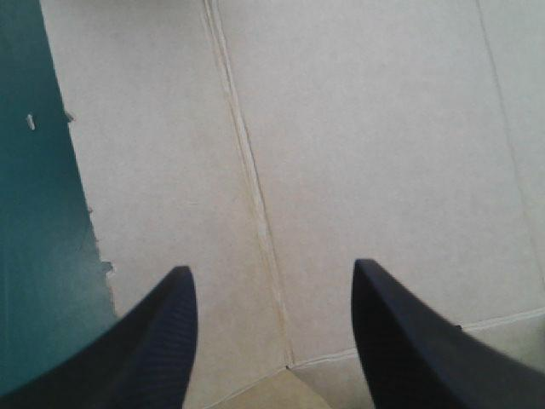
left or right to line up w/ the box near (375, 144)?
Right.
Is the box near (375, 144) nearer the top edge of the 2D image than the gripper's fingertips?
Yes.
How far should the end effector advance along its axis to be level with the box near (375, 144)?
About 17.5 cm.
